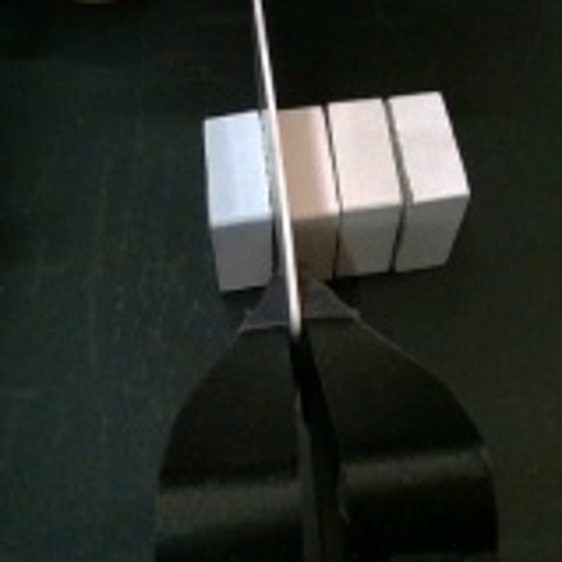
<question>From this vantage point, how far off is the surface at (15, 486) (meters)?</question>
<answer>0.173 m</answer>
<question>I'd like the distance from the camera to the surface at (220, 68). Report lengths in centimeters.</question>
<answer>23.0 cm</answer>
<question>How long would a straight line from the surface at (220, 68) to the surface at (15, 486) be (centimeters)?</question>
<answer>13.9 cm</answer>
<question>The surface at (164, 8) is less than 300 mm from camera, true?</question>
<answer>Yes</answer>
